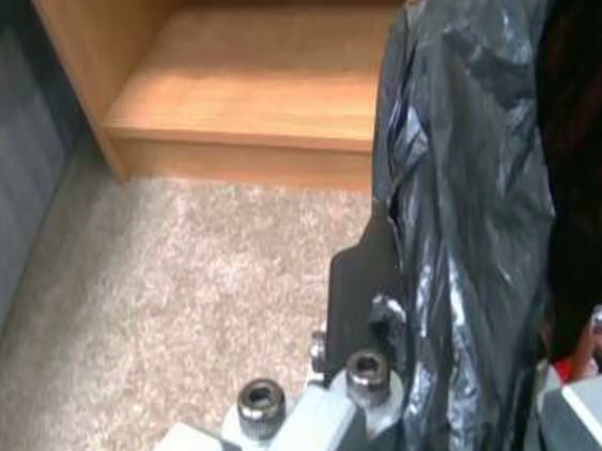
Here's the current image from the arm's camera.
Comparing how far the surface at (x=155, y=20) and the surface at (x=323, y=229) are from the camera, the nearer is the surface at (x=323, y=229).
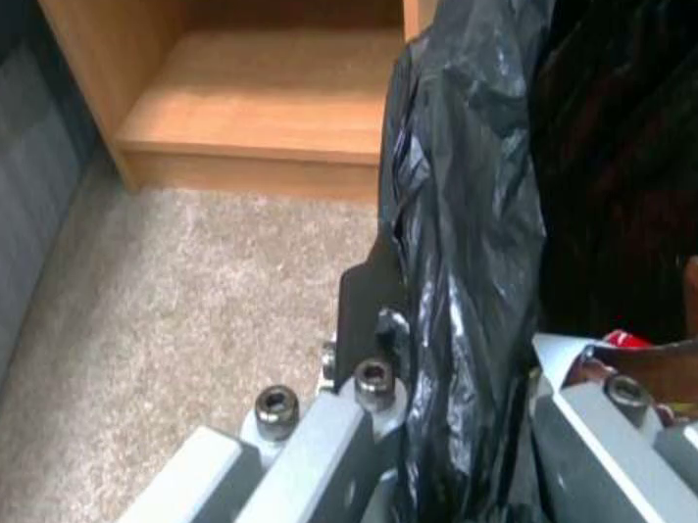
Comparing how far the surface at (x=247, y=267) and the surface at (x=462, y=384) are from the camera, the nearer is the surface at (x=462, y=384).
